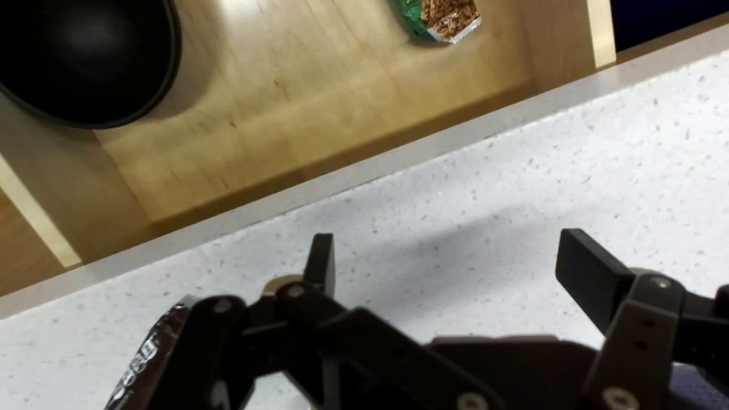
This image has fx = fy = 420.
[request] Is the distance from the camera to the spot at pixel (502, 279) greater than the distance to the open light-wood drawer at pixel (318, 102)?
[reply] nope
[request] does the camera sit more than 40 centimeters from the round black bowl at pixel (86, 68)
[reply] nope
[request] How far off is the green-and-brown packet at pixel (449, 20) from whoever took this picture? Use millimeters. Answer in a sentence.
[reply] The green-and-brown packet at pixel (449, 20) is at a depth of 297 millimeters.
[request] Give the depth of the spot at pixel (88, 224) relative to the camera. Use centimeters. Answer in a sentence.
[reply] The z-distance from the camera to the spot at pixel (88, 224) is 28.7 centimeters.
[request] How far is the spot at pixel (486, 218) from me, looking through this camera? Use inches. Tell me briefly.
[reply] The spot at pixel (486, 218) sits 8.1 inches from the camera.
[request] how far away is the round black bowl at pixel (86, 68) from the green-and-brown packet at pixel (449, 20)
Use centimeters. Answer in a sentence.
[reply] The vector from the green-and-brown packet at pixel (449, 20) to the round black bowl at pixel (86, 68) has a length of 25.9 centimeters.
